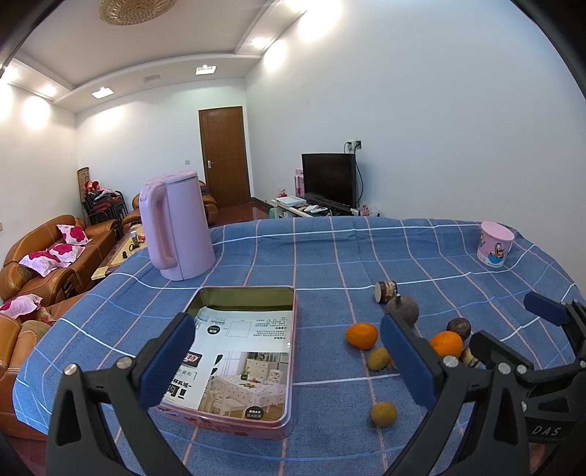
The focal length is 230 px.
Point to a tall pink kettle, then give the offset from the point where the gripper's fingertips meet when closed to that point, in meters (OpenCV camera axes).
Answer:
[176, 227], offset (-0.213, -0.079, 0.265)

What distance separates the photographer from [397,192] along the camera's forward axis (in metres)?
1.41

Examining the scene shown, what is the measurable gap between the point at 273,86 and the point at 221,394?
3.47 m

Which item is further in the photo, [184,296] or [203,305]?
[184,296]

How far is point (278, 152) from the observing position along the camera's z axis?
117.58 inches

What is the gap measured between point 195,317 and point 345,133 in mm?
1908

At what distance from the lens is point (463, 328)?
0.708 ft

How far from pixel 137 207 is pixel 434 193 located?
396.1cm

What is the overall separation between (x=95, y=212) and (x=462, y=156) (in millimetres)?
4473

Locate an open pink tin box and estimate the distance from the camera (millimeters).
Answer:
(289, 370), 184 millimeters

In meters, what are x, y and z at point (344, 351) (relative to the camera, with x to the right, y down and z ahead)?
(0.071, 0.124, 0.248)

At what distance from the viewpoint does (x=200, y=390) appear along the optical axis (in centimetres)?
20.1

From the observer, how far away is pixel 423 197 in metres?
1.22

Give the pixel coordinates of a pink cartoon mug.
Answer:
(493, 244)

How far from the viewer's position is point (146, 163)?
328.5 cm

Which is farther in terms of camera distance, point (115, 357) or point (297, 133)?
point (297, 133)

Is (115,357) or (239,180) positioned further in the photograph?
(239,180)

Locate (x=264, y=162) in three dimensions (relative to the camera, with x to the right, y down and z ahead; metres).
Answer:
(-0.375, -1.485, 3.566)

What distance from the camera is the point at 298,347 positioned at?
26.5cm

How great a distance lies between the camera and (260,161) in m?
3.70
